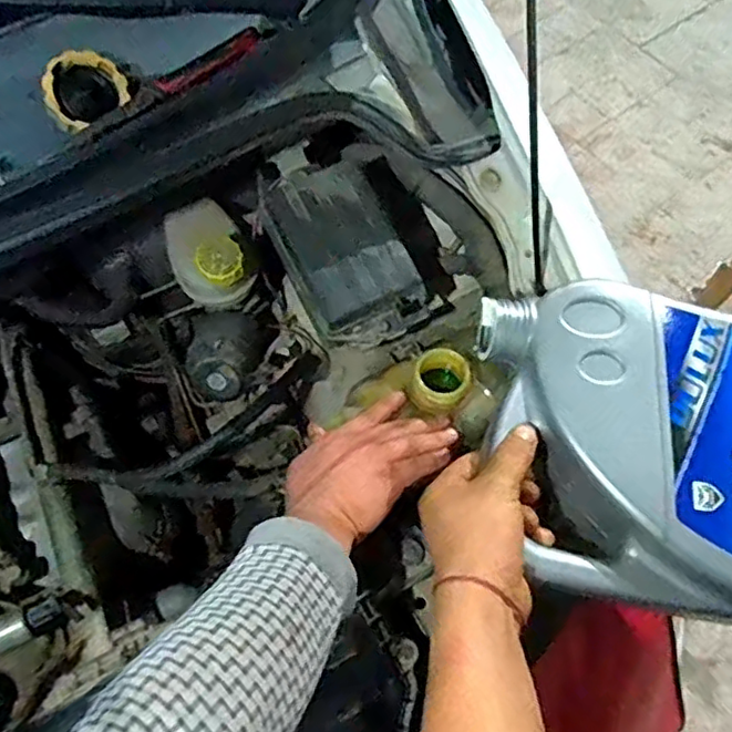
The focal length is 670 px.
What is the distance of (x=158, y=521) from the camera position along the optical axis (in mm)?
832

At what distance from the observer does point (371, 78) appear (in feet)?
1.958

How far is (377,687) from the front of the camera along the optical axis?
1.712 ft

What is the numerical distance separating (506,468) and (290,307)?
1.215 ft

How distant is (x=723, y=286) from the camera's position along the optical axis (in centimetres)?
172.5

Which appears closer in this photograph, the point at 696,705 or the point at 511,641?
the point at 511,641

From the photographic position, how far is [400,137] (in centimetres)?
57.1

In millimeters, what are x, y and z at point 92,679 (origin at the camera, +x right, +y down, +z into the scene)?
(-209, 240, 513)

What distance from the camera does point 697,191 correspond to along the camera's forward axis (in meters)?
1.871

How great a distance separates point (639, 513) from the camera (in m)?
0.433

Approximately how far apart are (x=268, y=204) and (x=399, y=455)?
0.259 m

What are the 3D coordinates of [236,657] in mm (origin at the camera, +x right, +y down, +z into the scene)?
(-68, 153, 352)

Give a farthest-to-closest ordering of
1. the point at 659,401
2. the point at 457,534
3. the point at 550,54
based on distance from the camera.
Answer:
the point at 550,54 > the point at 659,401 > the point at 457,534

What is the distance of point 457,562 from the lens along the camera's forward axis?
0.404 m

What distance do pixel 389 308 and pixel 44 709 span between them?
425 millimetres

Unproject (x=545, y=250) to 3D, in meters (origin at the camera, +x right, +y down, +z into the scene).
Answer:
(0.161, -0.104, 0.602)

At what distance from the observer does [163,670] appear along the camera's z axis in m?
0.330

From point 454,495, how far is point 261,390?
30.3cm

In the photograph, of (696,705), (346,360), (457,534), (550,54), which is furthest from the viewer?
(550,54)

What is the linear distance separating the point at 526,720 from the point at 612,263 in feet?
1.513

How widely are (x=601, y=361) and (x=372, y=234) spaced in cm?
23.6

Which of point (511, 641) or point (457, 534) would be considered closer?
point (511, 641)
